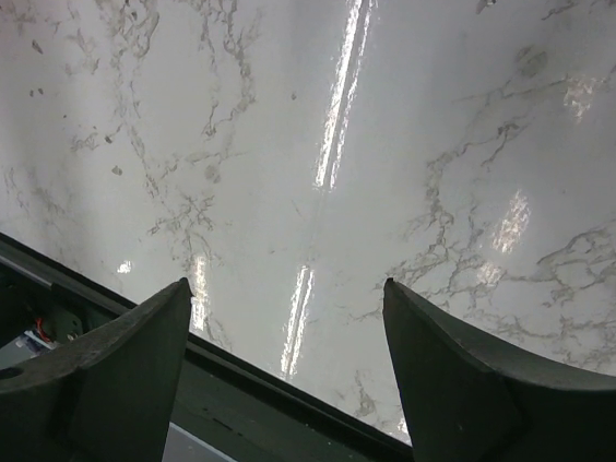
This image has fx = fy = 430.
Question: What is the distance between the camera and point x=316, y=323?
Answer: about 12.4 inches

Question: Camera-wise, point x=229, y=440 or point x=533, y=252, which is closer?
Answer: point x=533, y=252

Question: How far does point x=37, y=21 lie from the point of view of this shot?
Answer: about 11.5 inches

Question: What's the z-distance of point x=447, y=318 from the camera?
Answer: about 4.3 inches

Question: I want to know how far point x=226, y=133 is from the camera.
Answer: about 10.7 inches

Question: What's the camera's distance to point x=62, y=422?
Answer: about 2.6 inches

Question: what's the real distance point x=37, y=21 to point x=226, y=133
Answer: about 6.5 inches

Question: Please give distance of point x=229, y=440 from point x=62, y=422.
Answer: about 16.4 inches

